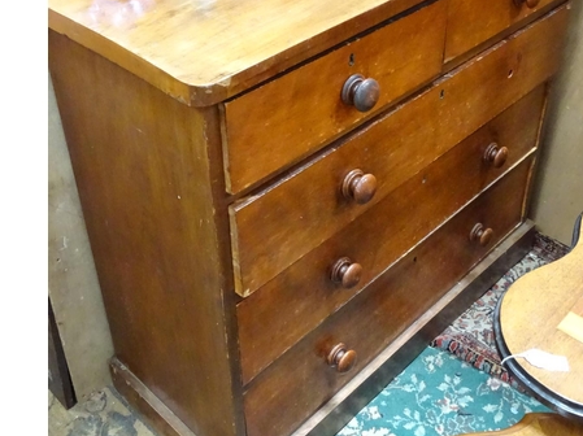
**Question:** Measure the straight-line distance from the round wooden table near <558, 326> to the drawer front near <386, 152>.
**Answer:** It's about 0.46 meters.

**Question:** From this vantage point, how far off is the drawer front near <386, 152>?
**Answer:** The camera is 2.06 meters from the drawer front near <386, 152>.

